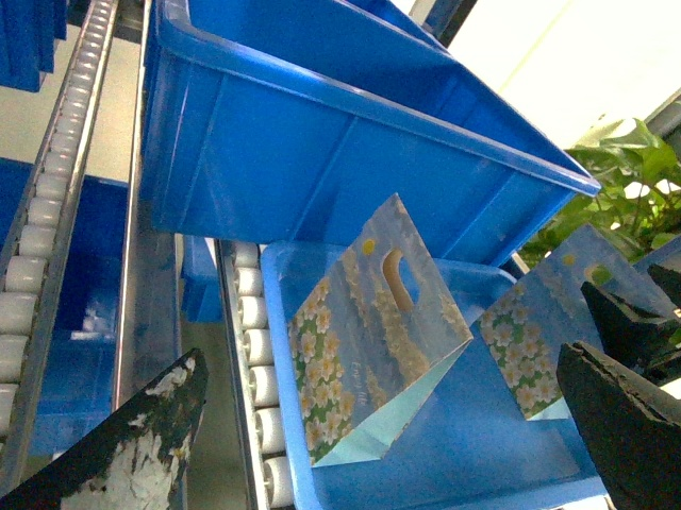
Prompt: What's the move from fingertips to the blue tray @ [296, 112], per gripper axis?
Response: 4.6 centimeters left, 0.8 centimeters up, 24.3 centimeters forward

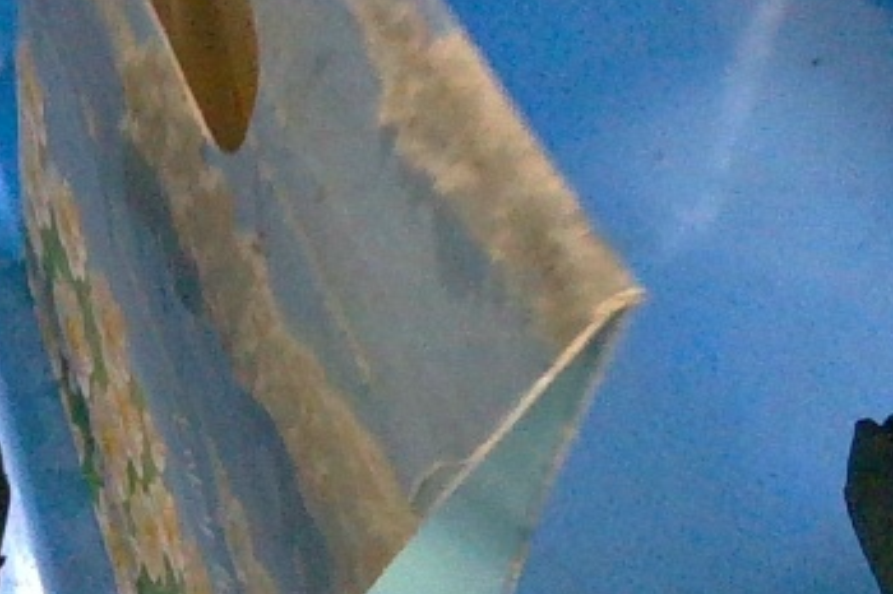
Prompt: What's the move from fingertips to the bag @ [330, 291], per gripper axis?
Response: 1.1 centimeters left, 1.9 centimeters up, 0.1 centimeters forward

